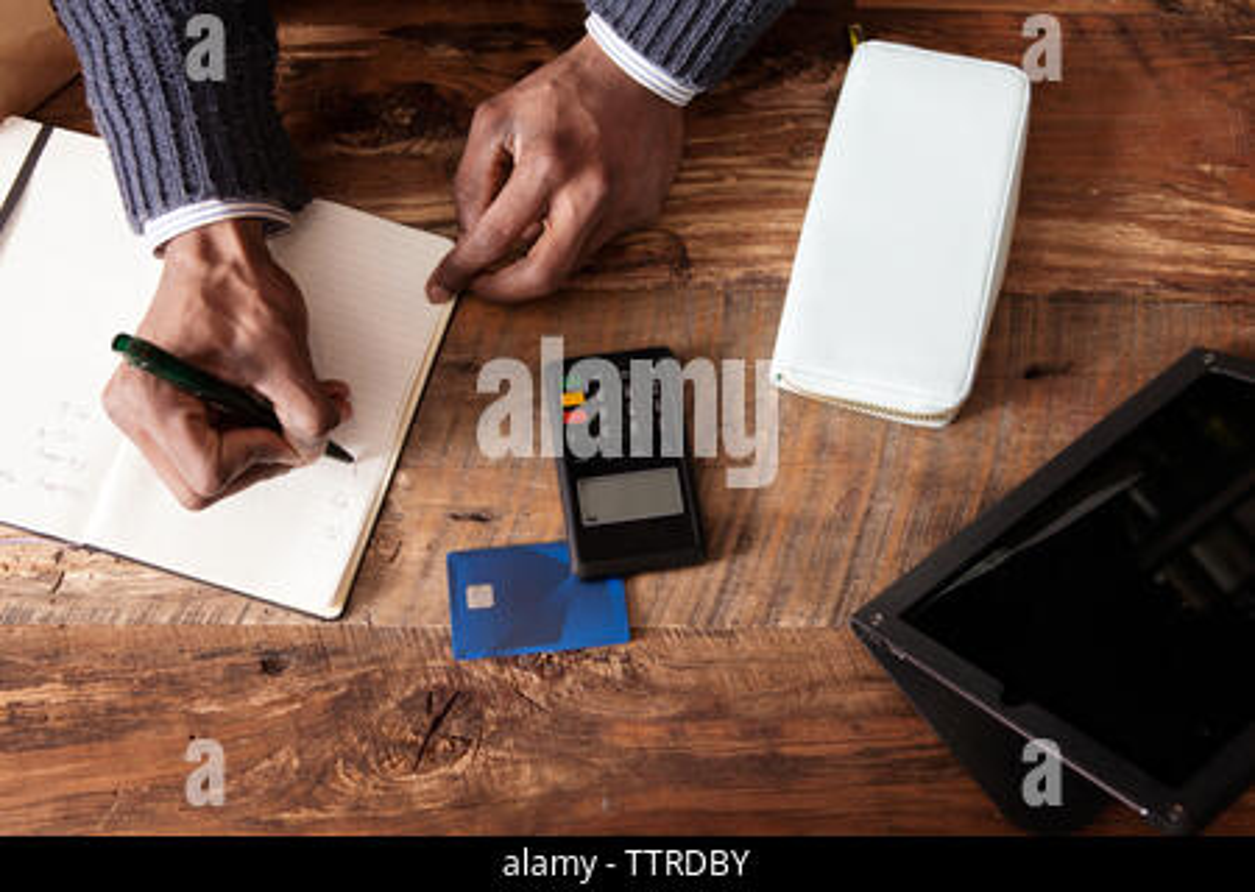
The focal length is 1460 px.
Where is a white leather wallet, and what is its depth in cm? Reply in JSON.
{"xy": [904, 235], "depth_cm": 71.3}
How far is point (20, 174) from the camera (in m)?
0.766
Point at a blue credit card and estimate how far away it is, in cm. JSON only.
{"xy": [528, 603], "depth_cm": 72.6}
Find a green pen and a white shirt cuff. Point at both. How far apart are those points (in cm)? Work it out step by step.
Green pen: at (207, 388), depth ≈ 67.9 cm
White shirt cuff: at (213, 216), depth ≈ 71.5 cm
Offset across the image ≈ 8.6 cm
Depth offset = 71.5 − 67.9 = 3.6 cm
Total distance = √(offset across the image² + depth offset²) = √(8.6² + 3.6²) = 9.3 cm
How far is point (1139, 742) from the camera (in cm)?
63.7
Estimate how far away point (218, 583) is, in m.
0.721
